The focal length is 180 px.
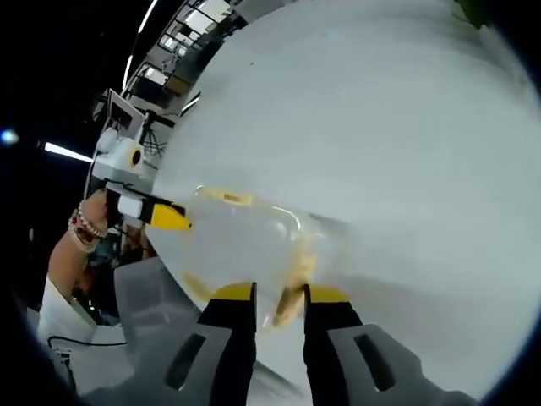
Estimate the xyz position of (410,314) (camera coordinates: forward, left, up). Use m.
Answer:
(0.109, -0.125, -0.101)

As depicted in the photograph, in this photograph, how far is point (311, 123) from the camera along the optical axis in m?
0.219

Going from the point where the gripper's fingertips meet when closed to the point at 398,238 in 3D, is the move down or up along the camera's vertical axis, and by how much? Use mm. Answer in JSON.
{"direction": "up", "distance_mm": 25}

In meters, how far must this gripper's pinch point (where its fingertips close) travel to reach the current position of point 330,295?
0.046

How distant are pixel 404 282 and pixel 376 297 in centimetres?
3.0

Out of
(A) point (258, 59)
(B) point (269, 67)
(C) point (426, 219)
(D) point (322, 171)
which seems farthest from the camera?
(A) point (258, 59)

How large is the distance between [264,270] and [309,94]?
0.850ft

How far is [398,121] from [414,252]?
0.456 feet

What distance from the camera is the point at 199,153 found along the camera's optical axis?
0.397 m

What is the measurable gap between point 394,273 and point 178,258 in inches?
16.51

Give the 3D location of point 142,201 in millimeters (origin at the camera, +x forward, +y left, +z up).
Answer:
(169, 161, 5)

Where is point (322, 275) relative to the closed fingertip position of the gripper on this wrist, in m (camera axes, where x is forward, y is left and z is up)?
(0.045, -0.036, -0.017)

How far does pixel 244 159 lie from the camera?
0.284 m

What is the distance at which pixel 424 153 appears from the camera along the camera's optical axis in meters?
0.129

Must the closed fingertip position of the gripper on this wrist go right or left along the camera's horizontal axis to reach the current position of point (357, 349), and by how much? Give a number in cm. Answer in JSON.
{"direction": "right", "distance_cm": 1.7}

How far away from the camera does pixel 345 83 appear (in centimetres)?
19.8

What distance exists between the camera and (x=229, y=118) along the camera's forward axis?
0.351 m

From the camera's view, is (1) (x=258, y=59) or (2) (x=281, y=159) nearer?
(2) (x=281, y=159)

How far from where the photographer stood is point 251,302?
0.274ft

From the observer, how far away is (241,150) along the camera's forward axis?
0.295m

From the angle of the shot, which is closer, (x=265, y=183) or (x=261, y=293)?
(x=261, y=293)

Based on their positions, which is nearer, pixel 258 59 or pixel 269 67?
pixel 269 67

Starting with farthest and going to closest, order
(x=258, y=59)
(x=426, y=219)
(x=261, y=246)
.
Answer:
1. (x=258, y=59)
2. (x=261, y=246)
3. (x=426, y=219)

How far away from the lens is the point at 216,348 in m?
0.046

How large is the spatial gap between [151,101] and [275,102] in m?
5.130

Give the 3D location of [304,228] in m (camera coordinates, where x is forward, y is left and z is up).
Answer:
(0.196, -0.030, -0.025)

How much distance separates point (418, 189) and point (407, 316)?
12.2 cm
